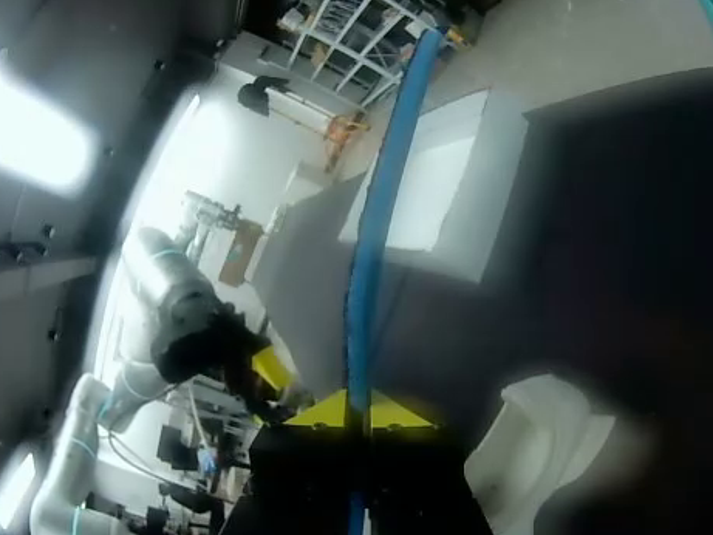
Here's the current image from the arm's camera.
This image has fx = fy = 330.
How far back is the spot at <274, 45> relative to the spot at <446, 350>, as seen by the camera? No need to be exact.
=> 378 centimeters.
I'm trying to tell which is farther from the camera, the spot at <220, 177> or the spot at <545, 98>.
=> The spot at <220, 177>.
Is the spot at <327, 105> located more distant from the camera compared to the spot at <390, 68>? Reply YES or NO.
=> YES.
What's the z-distance of the spot at <229, 144> from the camera? No need to be exact.
=> 420 centimeters.
What's the spatial distance between the spot at <220, 177> and the spot at <545, 98>? No need to be exact.
=> 403 centimeters.
